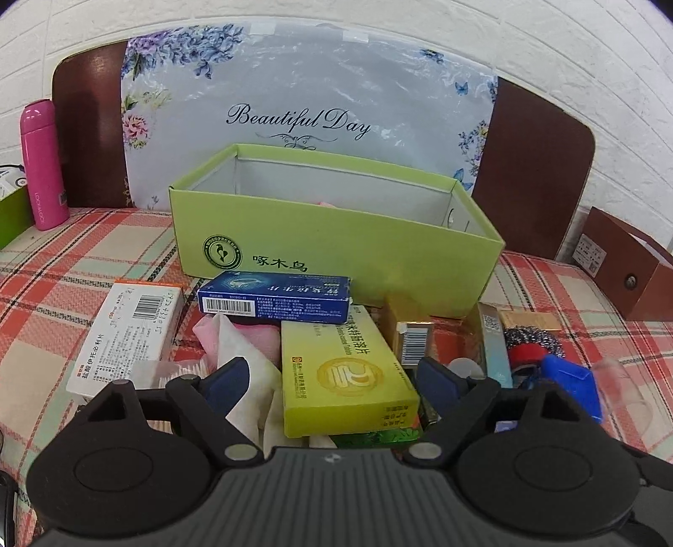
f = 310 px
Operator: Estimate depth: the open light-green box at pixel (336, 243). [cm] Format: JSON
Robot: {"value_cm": 23.9}
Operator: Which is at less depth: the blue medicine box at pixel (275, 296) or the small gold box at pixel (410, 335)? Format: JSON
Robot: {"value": "small gold box"}
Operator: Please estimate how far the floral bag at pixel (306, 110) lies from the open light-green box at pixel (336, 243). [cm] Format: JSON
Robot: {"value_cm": 19.5}
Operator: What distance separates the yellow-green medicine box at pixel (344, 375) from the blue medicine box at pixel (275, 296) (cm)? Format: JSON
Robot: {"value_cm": 7.9}
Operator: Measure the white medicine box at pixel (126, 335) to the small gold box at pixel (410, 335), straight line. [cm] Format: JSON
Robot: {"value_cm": 19.5}
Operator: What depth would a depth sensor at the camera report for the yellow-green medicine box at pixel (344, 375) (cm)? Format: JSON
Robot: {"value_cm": 15.6}
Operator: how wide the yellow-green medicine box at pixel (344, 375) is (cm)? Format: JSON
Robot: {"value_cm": 6.3}
